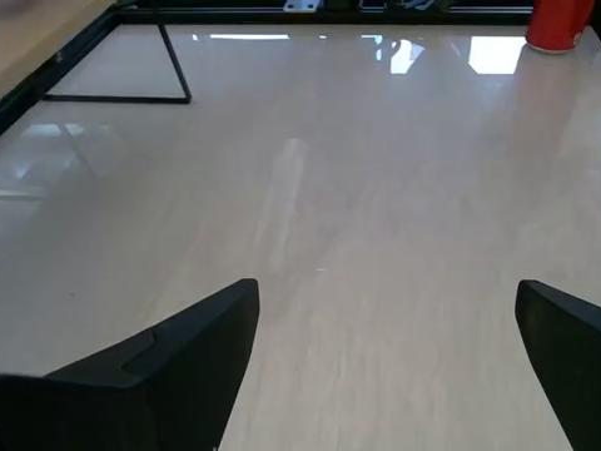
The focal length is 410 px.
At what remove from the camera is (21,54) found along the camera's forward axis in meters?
0.290

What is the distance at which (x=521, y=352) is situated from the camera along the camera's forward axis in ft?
0.851

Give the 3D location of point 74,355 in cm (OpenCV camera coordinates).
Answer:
(-16.0, 9.3, 30.1)

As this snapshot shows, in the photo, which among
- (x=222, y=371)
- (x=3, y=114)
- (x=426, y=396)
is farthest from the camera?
(x=3, y=114)

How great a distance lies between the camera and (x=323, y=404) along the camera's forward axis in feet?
0.841

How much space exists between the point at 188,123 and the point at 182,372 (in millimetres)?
443

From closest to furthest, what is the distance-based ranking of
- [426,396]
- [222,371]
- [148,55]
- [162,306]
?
[222,371]
[426,396]
[162,306]
[148,55]

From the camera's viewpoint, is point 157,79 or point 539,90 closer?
point 539,90

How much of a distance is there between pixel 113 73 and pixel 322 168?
0.358 metres

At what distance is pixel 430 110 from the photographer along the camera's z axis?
44.5 cm

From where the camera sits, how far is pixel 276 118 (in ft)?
1.527

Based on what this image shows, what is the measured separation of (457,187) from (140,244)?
0.288 meters

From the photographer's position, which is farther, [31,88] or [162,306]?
[31,88]

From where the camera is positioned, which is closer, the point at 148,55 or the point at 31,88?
the point at 31,88

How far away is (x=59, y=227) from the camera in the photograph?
0.389m

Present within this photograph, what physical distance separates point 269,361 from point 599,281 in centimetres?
25.2

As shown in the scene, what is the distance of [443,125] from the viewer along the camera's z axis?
1.396ft

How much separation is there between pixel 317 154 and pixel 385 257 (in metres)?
0.144

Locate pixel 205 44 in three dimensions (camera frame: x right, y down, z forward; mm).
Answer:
(-135, -262, 603)

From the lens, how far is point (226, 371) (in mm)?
89

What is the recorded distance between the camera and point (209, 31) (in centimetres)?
63.0

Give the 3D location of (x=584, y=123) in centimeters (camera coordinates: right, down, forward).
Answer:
(30.2, -10.9, 40.4)

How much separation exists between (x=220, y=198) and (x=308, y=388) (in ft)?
0.653
